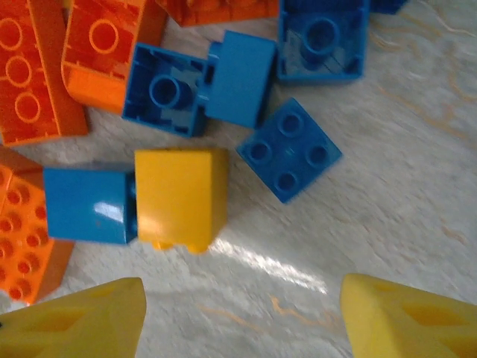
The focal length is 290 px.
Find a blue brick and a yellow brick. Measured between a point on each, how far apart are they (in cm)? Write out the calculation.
Blue brick: pixel (90, 203), depth ~ 12.2 cm
Yellow brick: pixel (180, 197), depth ~ 11.5 cm
Difference in the image plane ~ 4.0 cm
Depth difference = 12.2 - 11.5 = 0.7 cm
Straight-line distance = sqrt(difference in the image plane**2 + depth difference**2) = sqrt(4.0**2 + 0.7**2) = 4.1 cm
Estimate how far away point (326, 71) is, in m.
0.125
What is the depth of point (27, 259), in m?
0.143
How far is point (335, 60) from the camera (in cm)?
12.5
